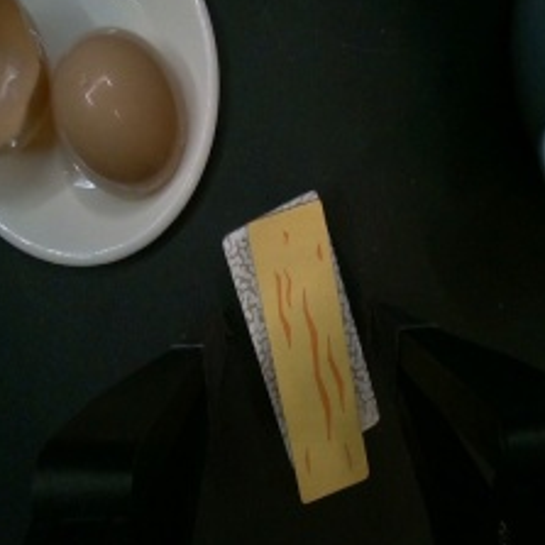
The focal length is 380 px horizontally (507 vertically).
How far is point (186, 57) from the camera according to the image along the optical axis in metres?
0.129

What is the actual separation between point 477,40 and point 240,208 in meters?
0.102

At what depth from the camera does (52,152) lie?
0.423 ft

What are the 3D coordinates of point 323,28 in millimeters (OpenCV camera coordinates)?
(19, -66, 137)

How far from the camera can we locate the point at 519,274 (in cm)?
15.0

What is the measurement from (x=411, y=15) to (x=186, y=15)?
81 mm

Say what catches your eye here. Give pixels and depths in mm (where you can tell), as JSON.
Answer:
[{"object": "white plate", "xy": [145, 196], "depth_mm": 130}, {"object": "egg sushi", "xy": [309, 343]}]

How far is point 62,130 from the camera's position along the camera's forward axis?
0.112 metres

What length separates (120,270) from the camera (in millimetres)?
138

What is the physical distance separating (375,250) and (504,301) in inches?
2.24

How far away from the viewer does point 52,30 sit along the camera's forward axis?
0.417 ft

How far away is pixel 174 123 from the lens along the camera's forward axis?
123 millimetres

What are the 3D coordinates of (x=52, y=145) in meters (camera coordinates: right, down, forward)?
(-0.073, -0.032, 0.129)

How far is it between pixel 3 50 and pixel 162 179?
0.048m

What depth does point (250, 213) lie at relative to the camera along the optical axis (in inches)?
5.48

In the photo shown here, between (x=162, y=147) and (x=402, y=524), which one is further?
(x=402, y=524)

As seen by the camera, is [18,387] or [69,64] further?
[18,387]
